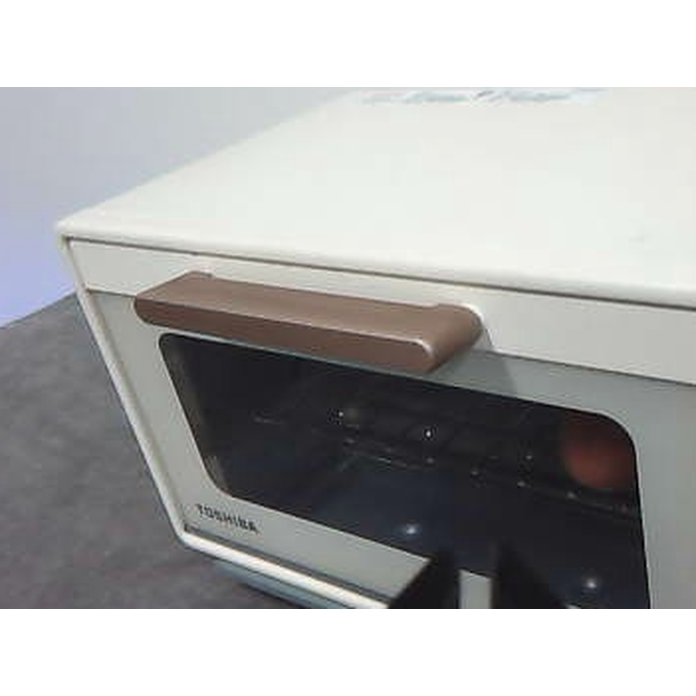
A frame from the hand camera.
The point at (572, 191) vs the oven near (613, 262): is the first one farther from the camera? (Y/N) Y
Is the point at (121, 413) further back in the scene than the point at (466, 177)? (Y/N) Y
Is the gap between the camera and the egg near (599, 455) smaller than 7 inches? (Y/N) N
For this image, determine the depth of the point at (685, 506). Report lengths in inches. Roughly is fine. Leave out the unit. 10
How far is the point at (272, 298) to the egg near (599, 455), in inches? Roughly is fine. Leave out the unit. 5
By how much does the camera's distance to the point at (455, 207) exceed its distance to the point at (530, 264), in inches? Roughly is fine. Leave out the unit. 2
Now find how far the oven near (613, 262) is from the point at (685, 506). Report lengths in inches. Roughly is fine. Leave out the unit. 3
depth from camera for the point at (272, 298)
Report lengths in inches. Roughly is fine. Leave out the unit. 12
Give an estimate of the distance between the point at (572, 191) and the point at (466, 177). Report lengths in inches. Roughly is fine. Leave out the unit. 2
